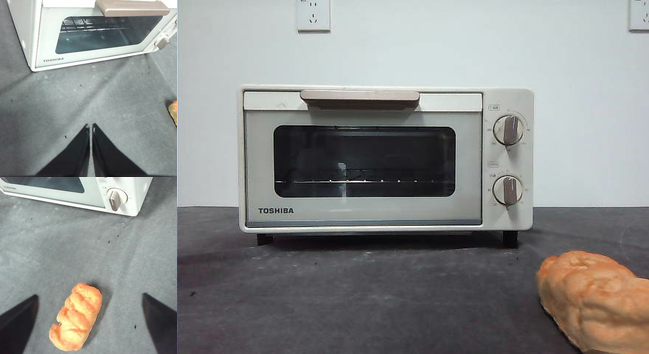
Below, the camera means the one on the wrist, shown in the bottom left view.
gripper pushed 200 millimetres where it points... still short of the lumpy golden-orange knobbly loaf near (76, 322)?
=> no
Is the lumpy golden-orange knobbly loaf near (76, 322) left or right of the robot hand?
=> left
